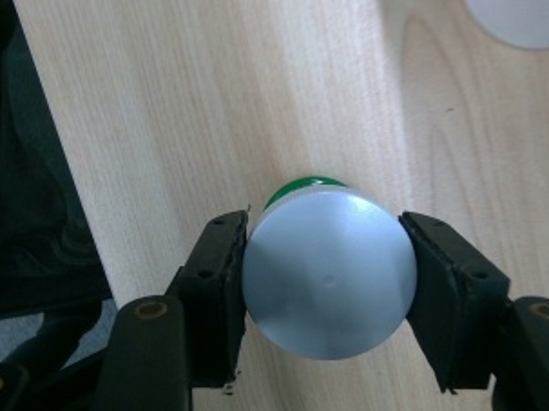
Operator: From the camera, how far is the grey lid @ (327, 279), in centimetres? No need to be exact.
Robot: 8
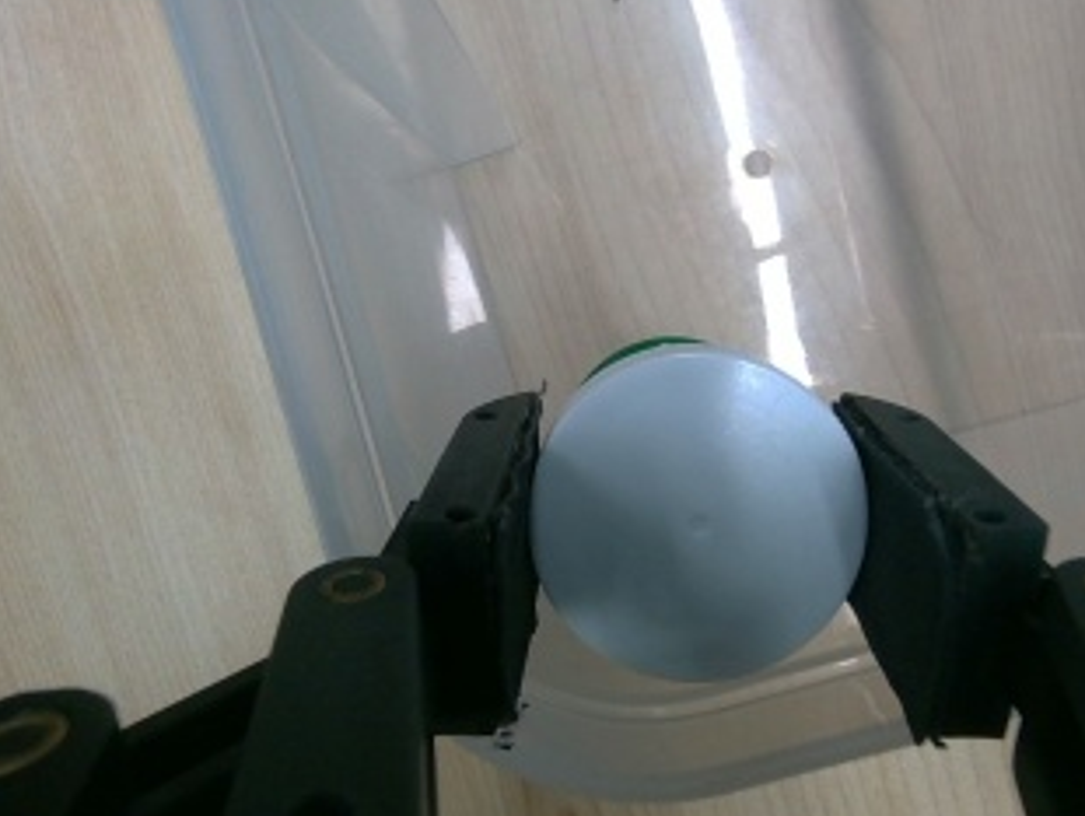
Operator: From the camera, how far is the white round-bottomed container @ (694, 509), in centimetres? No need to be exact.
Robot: 8
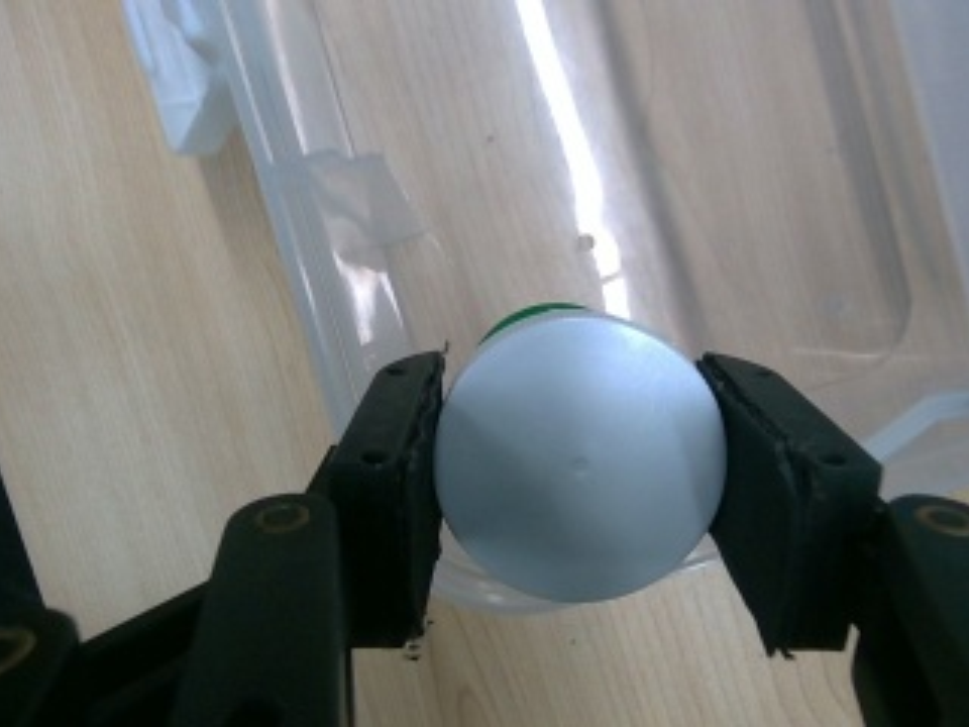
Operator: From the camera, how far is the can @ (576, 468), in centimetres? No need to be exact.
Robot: 8
